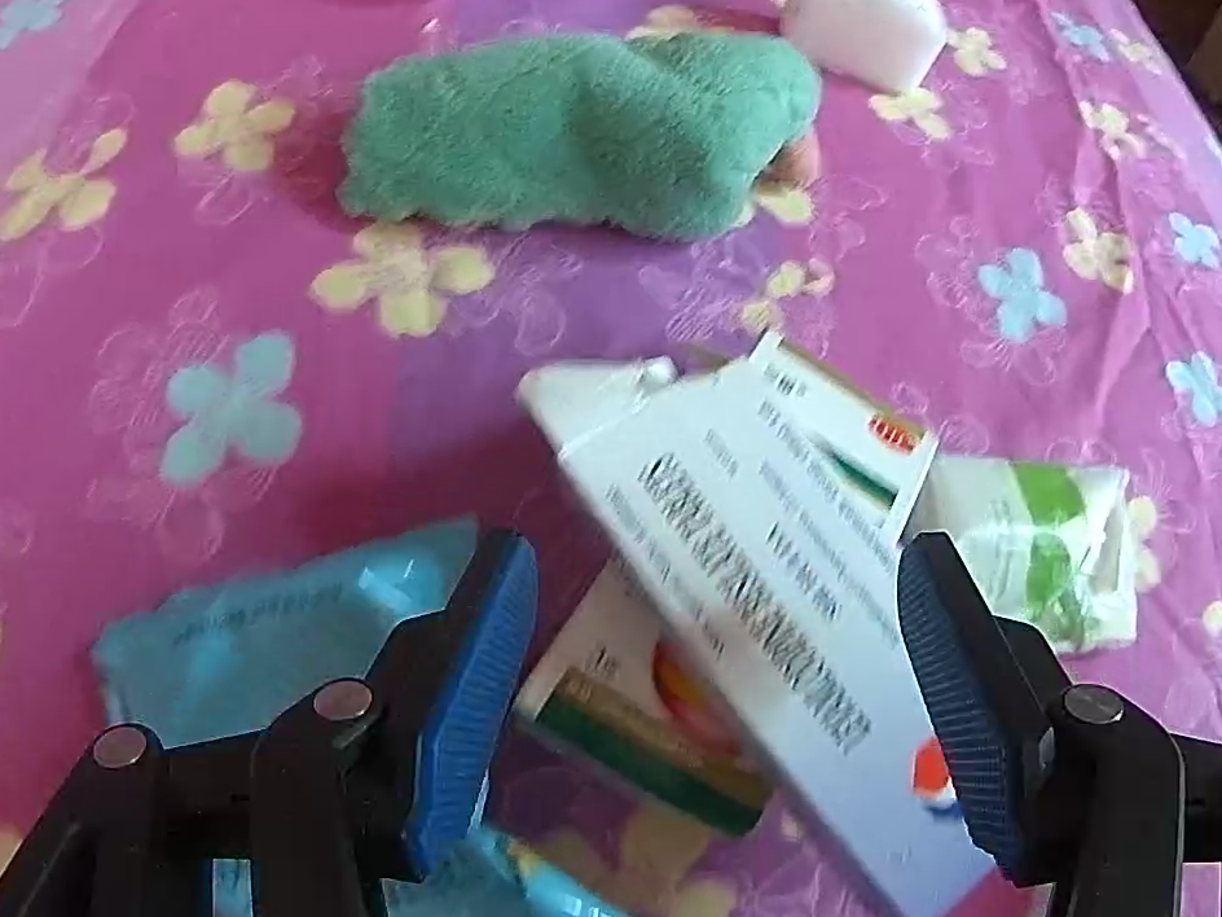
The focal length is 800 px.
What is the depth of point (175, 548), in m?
0.144
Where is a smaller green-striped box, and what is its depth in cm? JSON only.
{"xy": [650, 706], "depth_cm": 13.4}
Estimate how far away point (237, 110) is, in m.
0.205
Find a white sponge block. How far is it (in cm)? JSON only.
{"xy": [864, 13], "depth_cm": 27.4}
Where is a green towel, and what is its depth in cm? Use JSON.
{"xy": [585, 136], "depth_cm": 19.2}
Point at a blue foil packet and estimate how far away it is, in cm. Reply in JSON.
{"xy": [495, 913], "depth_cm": 11.3}
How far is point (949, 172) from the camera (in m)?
0.288
